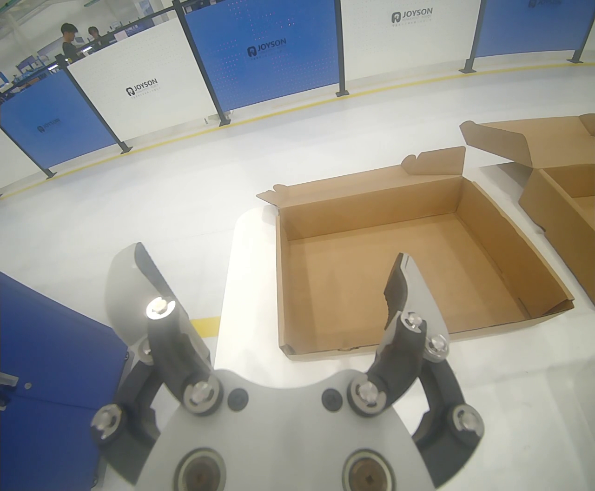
[request] Find which of pixel (134, 181) and pixel (304, 179) lies farther from the camera. Tell me briefly.
[reply] Pixel (134, 181), by depth.
[request] Find which of pixel (344, 214) and pixel (375, 299) lies farther from the camera. Tell me briefly.
[reply] Pixel (344, 214), by depth.
[request] Find which of pixel (171, 126) and pixel (168, 53) lies farther from the camera. Tell me briefly.
[reply] Pixel (171, 126), by depth.
[request] What distance is pixel (86, 440) from the camera at? Answer in a sentence.
[reply] That's 81 centimeters.
[request] dist pixel (171, 126) to pixel (86, 440)? Answer in a sentence.
[reply] It's about 323 centimeters.
[request] how far apart pixel (375, 299) and pixel (304, 179)
Tell me briefly.
[reply] Just about 155 centimeters.
